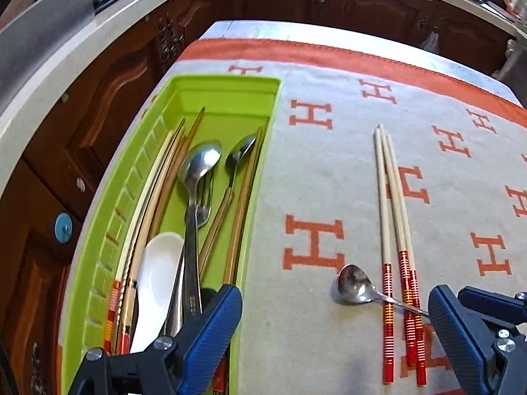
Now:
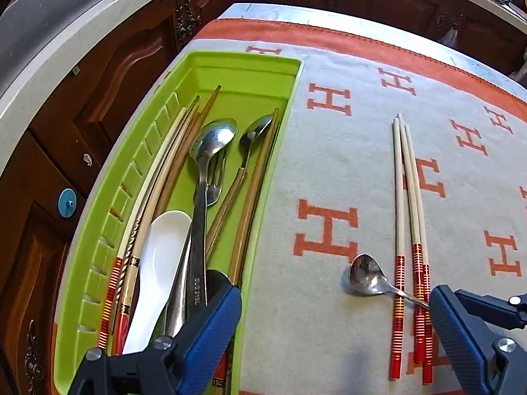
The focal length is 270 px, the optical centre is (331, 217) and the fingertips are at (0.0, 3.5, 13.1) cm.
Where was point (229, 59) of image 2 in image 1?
[211, 81]
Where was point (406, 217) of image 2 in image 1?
[391, 226]
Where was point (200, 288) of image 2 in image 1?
[195, 305]
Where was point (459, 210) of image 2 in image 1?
[444, 214]
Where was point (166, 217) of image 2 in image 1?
[160, 240]
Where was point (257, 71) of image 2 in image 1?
[239, 91]
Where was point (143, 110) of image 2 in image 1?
[132, 135]
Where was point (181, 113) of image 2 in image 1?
[168, 137]
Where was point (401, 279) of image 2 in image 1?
[389, 286]
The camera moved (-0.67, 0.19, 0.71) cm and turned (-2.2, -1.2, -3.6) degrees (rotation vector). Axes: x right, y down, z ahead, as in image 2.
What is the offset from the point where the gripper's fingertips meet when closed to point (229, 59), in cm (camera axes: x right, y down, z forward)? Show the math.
Match in image 1: (211, 81)
Lens distortion: too large to triangulate
Estimated depth ≈ 21.1 cm
Right of the camera ≈ -9.8 cm
Down from the camera ≈ -15.1 cm
From the fingertips = (right, down, depth) − fingertips = (-9.8, -15.1, 21.1) − (0.0, 3.5, 13.1) = (-9.8, -18.6, 8.0) cm
Between the fingers? no
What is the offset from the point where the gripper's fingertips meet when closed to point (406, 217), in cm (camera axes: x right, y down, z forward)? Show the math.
Match in image 1: (391, 226)
Lens distortion: small
Without the rotation = (391, 226) rotated by (2.2, 1.2, 3.6) degrees = (397, 220)
Parallax in x = 397 − 406 = -9 px, too small to triangulate
Estimated depth ≈ 21.9 cm
Right of the camera = (x − centre x) × depth / focal length = (406 − 331) × 21.9 / 270 = 6.1 cm
Down from the camera = (y − centre y) × depth / focal length = (217 − 217) × 21.9 / 270 = 0.0 cm
From the fingertips = (right, down, depth) − fingertips = (6.1, 0.0, 21.9) − (0.0, 3.5, 13.1) = (6.1, -3.5, 8.8) cm
Between the fingers? no
